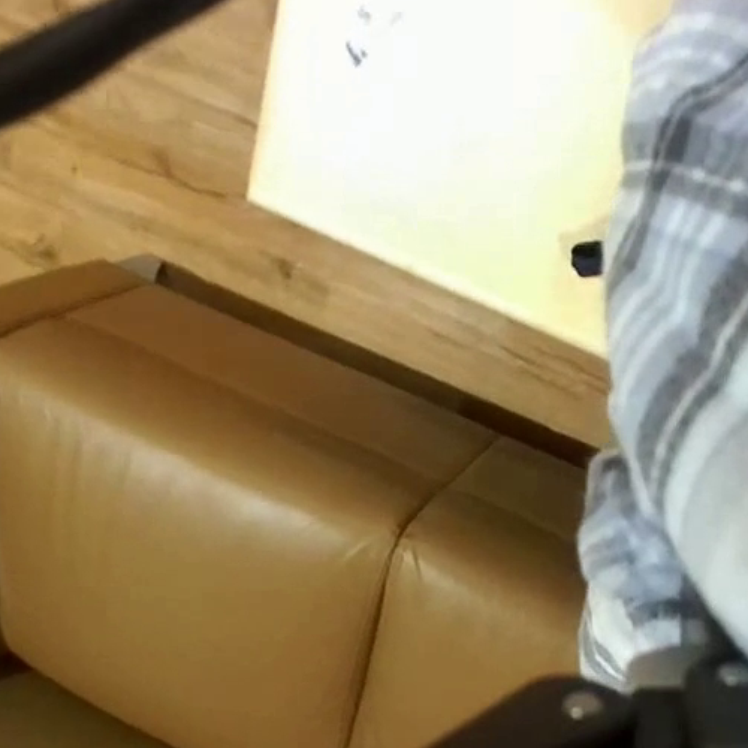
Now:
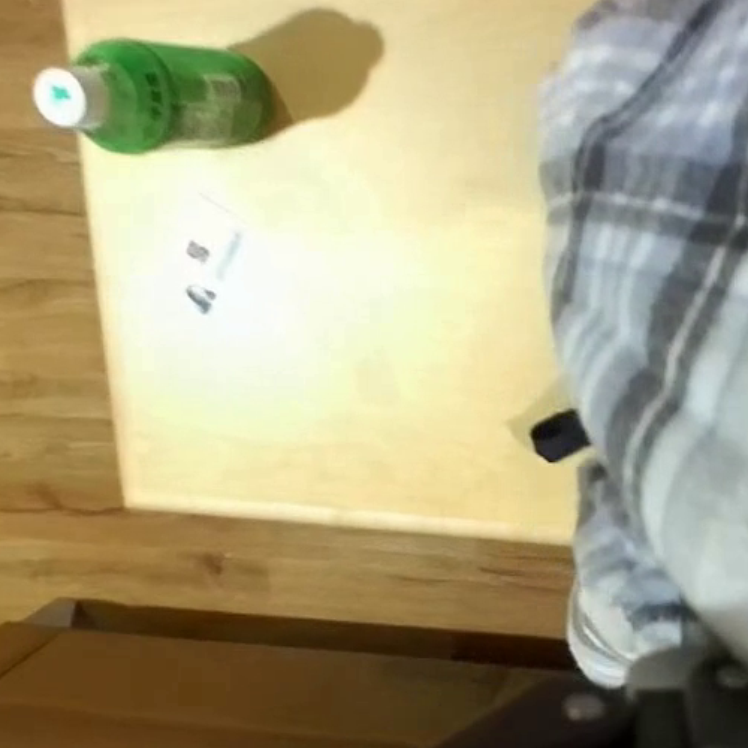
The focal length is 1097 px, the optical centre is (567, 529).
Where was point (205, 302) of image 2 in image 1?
[358, 58]
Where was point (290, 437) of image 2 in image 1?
[391, 189]
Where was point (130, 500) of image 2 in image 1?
[251, 198]
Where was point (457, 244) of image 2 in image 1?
[565, 82]
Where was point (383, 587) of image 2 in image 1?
[420, 334]
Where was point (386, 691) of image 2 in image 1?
[398, 417]
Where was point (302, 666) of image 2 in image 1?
[337, 376]
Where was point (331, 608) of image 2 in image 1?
[372, 337]
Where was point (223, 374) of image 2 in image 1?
[354, 122]
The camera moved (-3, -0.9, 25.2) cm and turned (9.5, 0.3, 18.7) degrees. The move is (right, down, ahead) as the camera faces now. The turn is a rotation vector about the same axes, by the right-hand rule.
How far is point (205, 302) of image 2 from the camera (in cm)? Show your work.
Same point in image 1: (358, 58)
Lens distortion: small
Corrected for the turn = (358, 58) rotated by (-9.5, -0.3, -18.7) degrees = (258, 344)
Shift in x = 258 - 205 = 53 px
Pixels from centre = 258 - 567 = -309 px
Depth = (focal length * move right - pixels from centre * move ahead) / shift = (1097 * (-3) - (-309) * 25.2) / 53 = (-3291 - (-7786.8)) / 53 = 4495.8 / 53 = 84.8 cm
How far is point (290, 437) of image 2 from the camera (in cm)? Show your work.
Same point in image 1: (391, 189)
Lens distortion: small
Corrected for the turn = (391, 189) rotated by (-9.5, -0.3, -18.7) degrees = (323, 449)
Shift in x = 323 - 290 = 33 px
Pixels from centre = 323 - 567 = -244 px
Depth = (focal length * move right - pixels from centre * move ahead) / shift = (1097 * (-3) - (-244) * 25.2) / 33 = (-3291 - (-6148.8)) / 33 = 2857.8 / 33 = 86.6 cm
